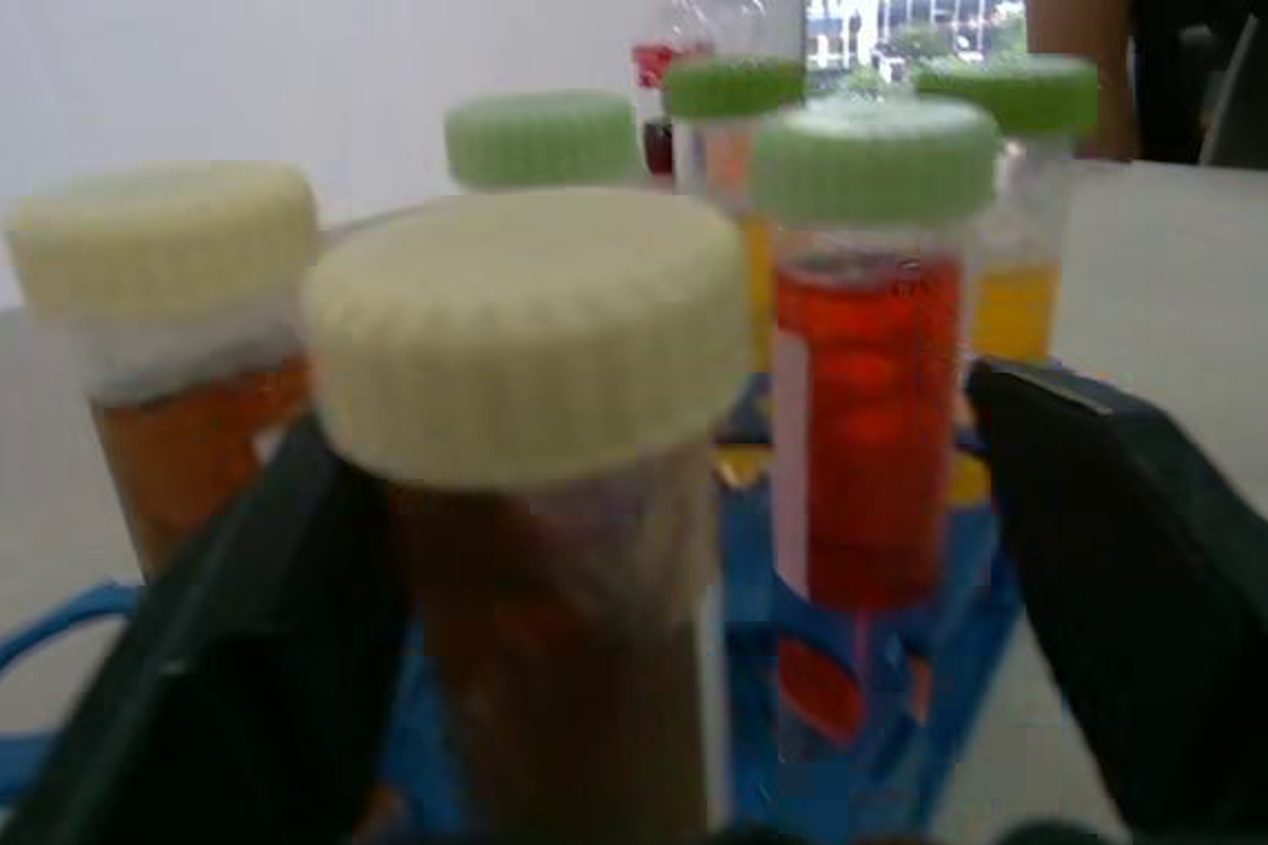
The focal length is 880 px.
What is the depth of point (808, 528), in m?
0.141
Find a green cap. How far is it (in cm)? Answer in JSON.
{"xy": [510, 138], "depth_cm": 14.8}
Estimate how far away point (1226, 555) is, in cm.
6.3
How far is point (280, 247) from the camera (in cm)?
11.5
